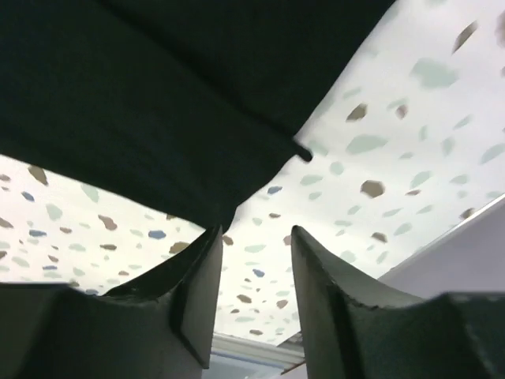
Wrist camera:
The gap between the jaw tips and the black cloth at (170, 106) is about 3.6in.
